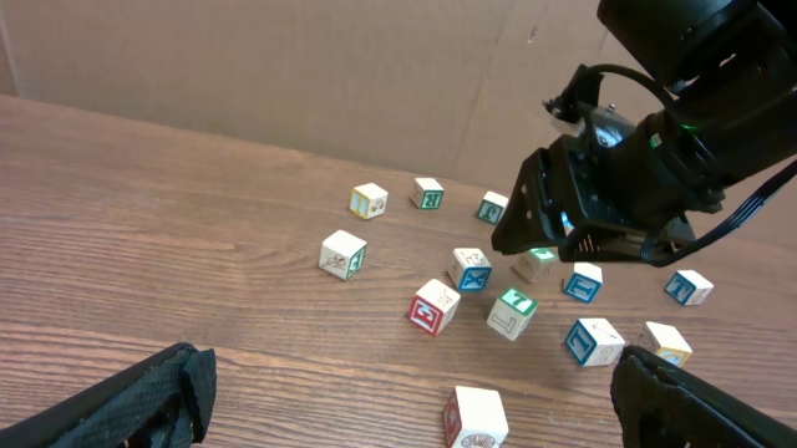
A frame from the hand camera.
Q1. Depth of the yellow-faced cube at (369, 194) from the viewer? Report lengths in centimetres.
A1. 46.1cm.

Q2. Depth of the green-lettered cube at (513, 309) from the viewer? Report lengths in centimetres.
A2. 34.8cm.

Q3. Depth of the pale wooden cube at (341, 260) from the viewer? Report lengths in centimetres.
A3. 36.2cm.

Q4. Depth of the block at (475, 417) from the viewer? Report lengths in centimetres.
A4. 24.7cm.

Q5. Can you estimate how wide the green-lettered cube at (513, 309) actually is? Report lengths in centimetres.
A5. 3.2cm.

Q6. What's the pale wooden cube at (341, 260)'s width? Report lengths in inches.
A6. 1.6in.

